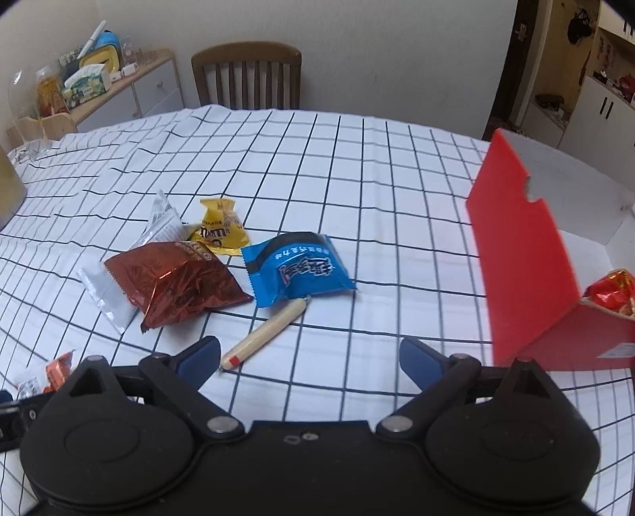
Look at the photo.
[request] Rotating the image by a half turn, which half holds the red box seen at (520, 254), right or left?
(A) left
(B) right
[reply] (A) left
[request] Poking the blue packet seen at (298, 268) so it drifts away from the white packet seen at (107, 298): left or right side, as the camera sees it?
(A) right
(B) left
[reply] (B) left
